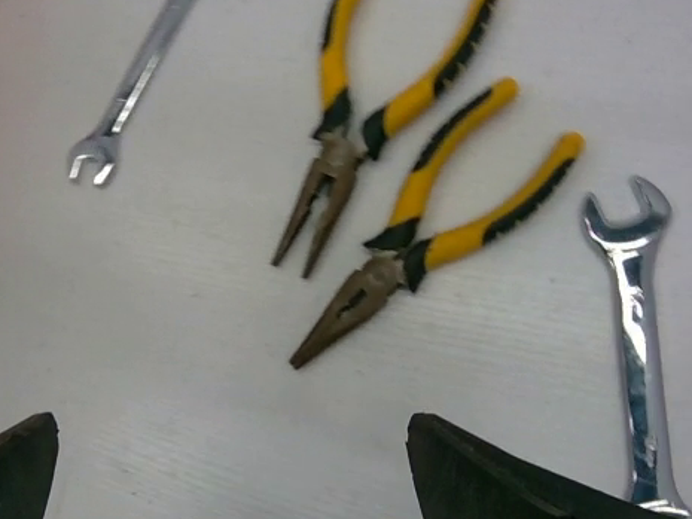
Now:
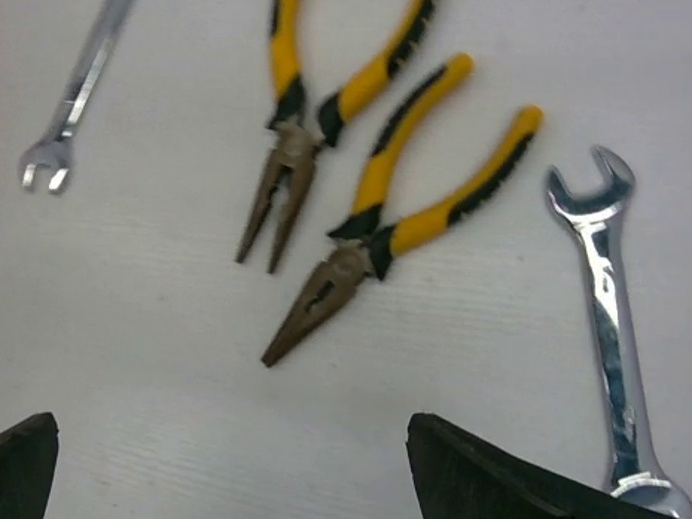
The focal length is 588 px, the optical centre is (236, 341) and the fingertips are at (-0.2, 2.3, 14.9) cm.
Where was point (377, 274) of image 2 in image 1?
[409, 286]
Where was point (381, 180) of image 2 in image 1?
[420, 195]
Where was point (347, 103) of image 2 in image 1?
[392, 118]
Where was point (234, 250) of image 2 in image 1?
[271, 253]
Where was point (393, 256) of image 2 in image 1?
[427, 270]
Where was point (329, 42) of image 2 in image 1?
[379, 59]
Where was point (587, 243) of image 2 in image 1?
[618, 269]
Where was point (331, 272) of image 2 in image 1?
[364, 281]
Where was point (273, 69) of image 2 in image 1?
[321, 81]
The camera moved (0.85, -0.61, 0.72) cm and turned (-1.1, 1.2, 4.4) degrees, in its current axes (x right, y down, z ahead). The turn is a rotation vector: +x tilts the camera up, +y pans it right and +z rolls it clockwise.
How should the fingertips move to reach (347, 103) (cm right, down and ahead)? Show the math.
In image 1: (392, 118)
Lens distortion: small
Without the rotation = (392, 118) rotated by (1.1, -1.2, -4.4) degrees = (362, 95)
Disparity in x = 362 - 347 = 15 px
Pixels from centre = 362 - 236 = 126 px
Depth = (focal length * move right - pixels from centre * move ahead) / disparity = (588 * 0.85 - 126 * 0.72) / 15 = (499.8 - 90.72) / 15 = 409.08 / 15 = 27.3 cm
Right of the camera ~ 5.2 cm
Down from the camera ~ -11.2 cm
Offset = (right, down, depth) - fingertips = (5.2, -11.2, 27.3) - (-0.2, 2.3, 14.9) = (5.4, -13.5, 12.4) cm
Between the fingers? no
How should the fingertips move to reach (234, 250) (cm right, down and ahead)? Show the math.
In image 1: (271, 253)
Lens distortion: small
Without the rotation = (271, 253) rotated by (1.1, -1.2, -4.4) degrees = (251, 240)
Disparity in x = 251 - 234 = 17 px
Pixels from centre = 251 - 236 = 15 px
Depth = (focal length * move right - pixels from centre * move ahead) / disparity = (588 * 0.85 - 15 * 0.72) / 17 = (499.8 - 10.8) / 17 = 489 / 17 = 28.8 cm
Right of the camera = (x - centre x) * depth / focal length = (234 - 236) * 28.8 / 588 = -0.1 cm
Down from the camera = (y - centre y) * depth / focal length = (250 - 341) * 28.8 / 588 = -4.5 cm
Offset = (right, down, depth) - fingertips = (-0.1, -4.5, 28.8) - (-0.2, 2.3, 14.9) = (0.1, -6.8, 13.9) cm
Between the fingers? no
